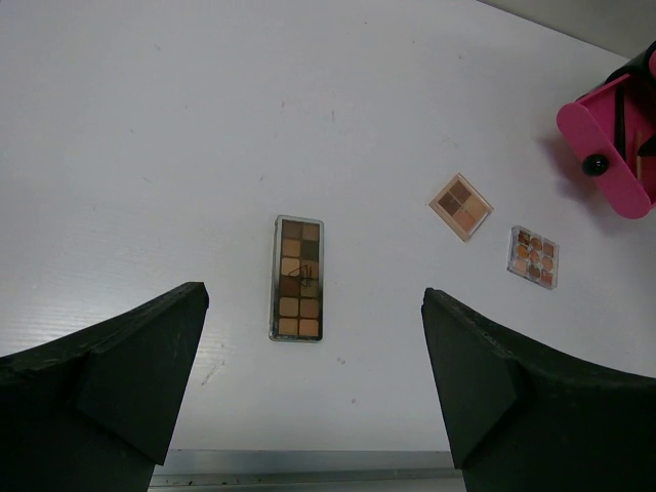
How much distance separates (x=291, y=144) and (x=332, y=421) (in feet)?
0.99

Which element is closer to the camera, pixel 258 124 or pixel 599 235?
pixel 258 124

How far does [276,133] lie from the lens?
46.5cm

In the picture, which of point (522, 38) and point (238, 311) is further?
point (522, 38)

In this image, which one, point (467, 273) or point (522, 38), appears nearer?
point (467, 273)

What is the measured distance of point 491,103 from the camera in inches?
23.78

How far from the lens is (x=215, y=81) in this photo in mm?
462

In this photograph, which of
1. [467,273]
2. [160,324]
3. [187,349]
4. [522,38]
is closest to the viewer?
[160,324]

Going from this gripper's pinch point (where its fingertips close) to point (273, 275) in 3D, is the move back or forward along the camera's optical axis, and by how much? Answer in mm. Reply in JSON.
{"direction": "forward", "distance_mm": 257}

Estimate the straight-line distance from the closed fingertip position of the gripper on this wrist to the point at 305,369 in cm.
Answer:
26.1

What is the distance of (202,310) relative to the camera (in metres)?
0.15

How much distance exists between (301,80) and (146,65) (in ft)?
0.59

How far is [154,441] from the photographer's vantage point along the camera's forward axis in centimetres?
10.7

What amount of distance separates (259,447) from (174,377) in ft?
0.90

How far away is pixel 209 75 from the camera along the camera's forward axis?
46.2cm

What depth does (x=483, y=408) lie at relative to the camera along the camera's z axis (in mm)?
94

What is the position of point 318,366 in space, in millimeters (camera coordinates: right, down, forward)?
(-10, 114, 395)

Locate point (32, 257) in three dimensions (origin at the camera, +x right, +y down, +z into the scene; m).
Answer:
(-0.257, 0.007, 0.346)

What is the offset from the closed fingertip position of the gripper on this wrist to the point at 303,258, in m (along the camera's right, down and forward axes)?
(-0.019, -0.007, 0.270)

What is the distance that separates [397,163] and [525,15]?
452 mm

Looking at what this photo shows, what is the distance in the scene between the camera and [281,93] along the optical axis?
0.48m

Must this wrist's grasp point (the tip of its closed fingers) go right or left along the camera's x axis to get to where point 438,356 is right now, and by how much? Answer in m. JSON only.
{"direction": "right", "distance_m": 0.042}

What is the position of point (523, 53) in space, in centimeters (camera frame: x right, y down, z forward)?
(32.8, -33.0, 67.0)

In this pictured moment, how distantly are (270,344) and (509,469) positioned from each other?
1.056ft

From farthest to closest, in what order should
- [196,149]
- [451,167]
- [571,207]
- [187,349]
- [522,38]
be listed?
[522,38] > [571,207] > [451,167] > [196,149] > [187,349]

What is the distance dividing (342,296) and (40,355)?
0.36m

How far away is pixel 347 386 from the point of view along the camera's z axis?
398 millimetres
